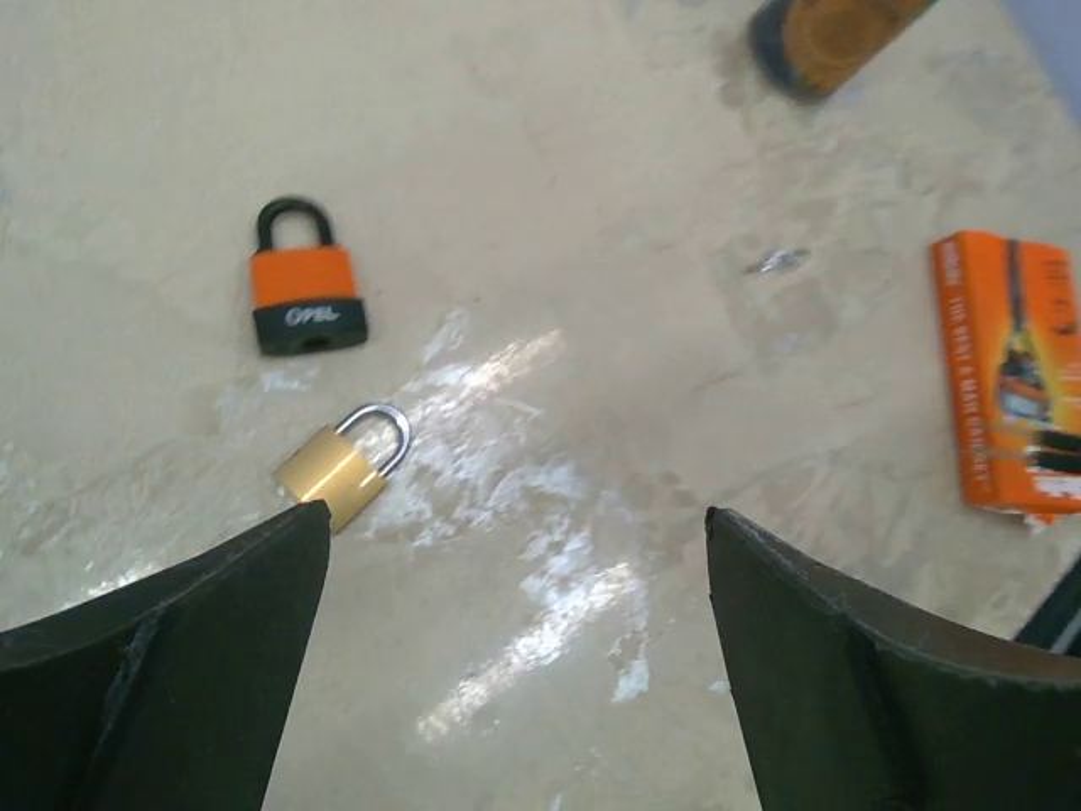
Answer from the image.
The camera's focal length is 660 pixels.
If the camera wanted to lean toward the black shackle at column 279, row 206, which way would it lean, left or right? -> left
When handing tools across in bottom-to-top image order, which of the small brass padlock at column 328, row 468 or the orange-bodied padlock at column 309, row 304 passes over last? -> the orange-bodied padlock
